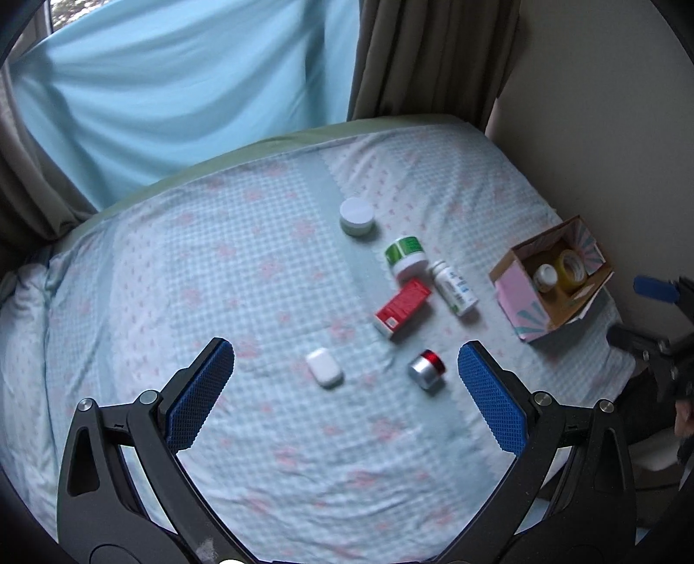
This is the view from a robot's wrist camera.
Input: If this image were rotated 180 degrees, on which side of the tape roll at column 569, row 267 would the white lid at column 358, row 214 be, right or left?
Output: Right
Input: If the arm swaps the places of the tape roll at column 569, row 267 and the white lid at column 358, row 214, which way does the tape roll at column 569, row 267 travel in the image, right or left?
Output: Left
